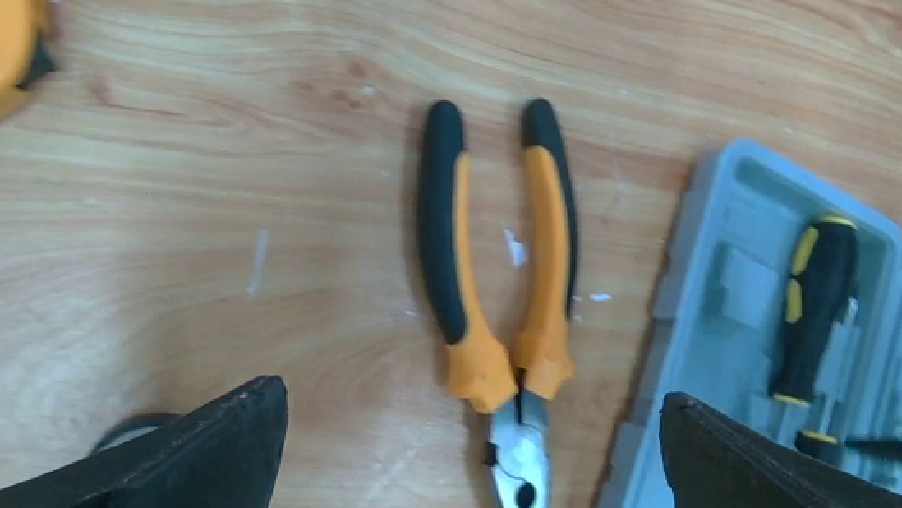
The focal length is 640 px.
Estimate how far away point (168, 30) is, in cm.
19.2
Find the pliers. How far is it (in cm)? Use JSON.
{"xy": [483, 380], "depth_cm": 21.8}
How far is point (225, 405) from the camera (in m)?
0.123
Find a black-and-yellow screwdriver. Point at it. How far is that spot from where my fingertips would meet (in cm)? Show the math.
Where the fingertips would meet: pixel (470, 401), depth ≈ 14.9 cm
Black-and-yellow screwdriver: pixel (822, 270), depth ≈ 27.3 cm
Forward = object depth − fingertip depth = 27.3 − 14.9 = 12.4 cm
Right of the fingertips ≈ 15.1 cm
Down from the fingertips ≈ -4.0 cm
Straight-line distance = √(forward² + right² + down²) = √(12.4² + 15.1² + (-4.0)²) = 19.9 cm
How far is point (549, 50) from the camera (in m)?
0.244
